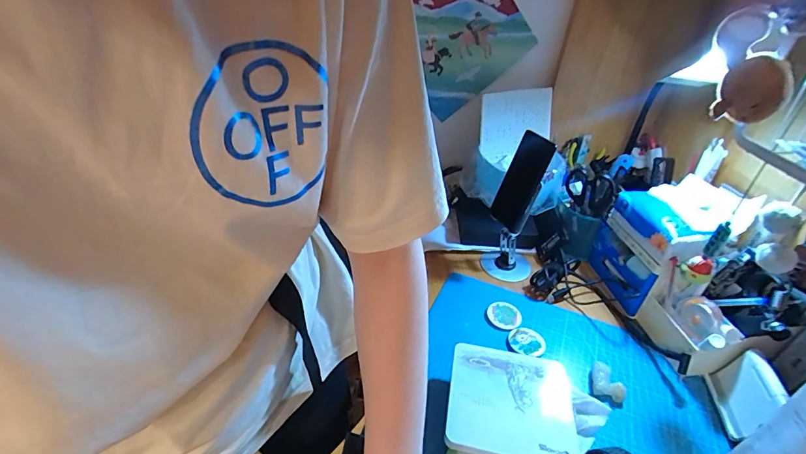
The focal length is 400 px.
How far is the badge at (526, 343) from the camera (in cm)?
63.4
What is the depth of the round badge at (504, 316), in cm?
67.6
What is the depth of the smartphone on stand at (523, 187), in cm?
69.1
